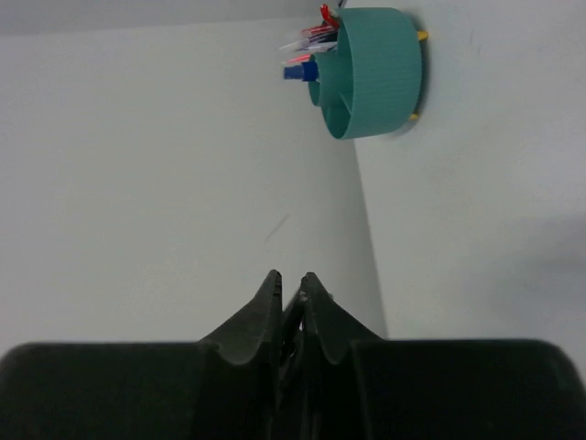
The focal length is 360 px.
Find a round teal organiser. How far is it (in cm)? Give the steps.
Pixel: (367, 89)
Edge pixels: (317, 68), (421, 79)
Span in pixels = √((421 - 317)² + (79 - 68)²) = 105 px
Physical span ≈ 11.5 cm
Distance = focal length · physical span / span in pixels = 360 · 11.5 / 105 = 39.4 cm
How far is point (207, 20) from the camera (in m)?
0.717
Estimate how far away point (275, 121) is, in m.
0.735
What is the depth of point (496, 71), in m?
0.304
